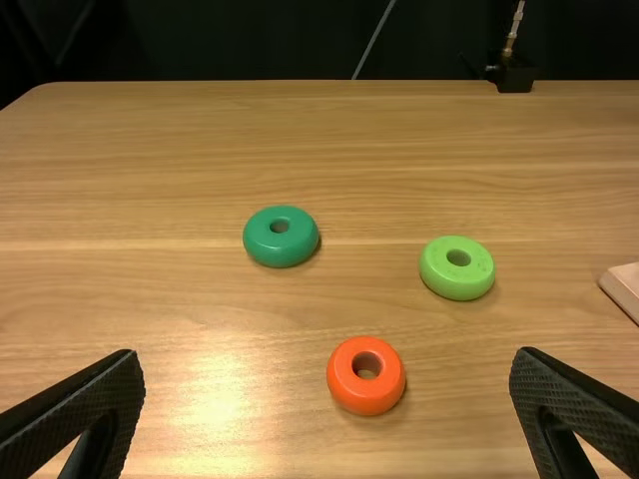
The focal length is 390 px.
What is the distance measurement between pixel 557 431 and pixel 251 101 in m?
0.517

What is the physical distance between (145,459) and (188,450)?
0.021 metres

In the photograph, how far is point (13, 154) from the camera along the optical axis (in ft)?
1.362

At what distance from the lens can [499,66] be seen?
543 millimetres

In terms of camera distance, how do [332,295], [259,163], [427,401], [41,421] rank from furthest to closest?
[259,163], [332,295], [427,401], [41,421]

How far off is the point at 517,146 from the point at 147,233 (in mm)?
391

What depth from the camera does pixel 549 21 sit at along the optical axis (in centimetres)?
56.4

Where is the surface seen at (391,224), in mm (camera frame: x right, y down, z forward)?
(58, -11, 331)

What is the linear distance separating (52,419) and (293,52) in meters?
0.603

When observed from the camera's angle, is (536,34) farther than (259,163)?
Yes

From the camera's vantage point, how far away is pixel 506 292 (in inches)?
10.85

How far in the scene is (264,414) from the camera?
21.1cm

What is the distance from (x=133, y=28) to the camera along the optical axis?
557 millimetres

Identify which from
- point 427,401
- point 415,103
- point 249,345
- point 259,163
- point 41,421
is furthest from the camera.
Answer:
point 415,103

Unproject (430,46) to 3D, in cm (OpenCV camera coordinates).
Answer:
(16.7, -29.5, 59.9)

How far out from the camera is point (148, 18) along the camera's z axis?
21.63 inches

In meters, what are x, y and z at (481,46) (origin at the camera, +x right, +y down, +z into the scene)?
(0.249, -0.300, 0.606)

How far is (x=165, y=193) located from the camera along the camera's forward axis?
0.363 metres

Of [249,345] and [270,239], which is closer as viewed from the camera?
[249,345]

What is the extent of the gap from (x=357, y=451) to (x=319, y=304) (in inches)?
3.80

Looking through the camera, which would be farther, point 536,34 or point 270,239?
point 536,34

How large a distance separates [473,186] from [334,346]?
0.223m

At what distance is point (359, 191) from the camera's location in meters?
0.366
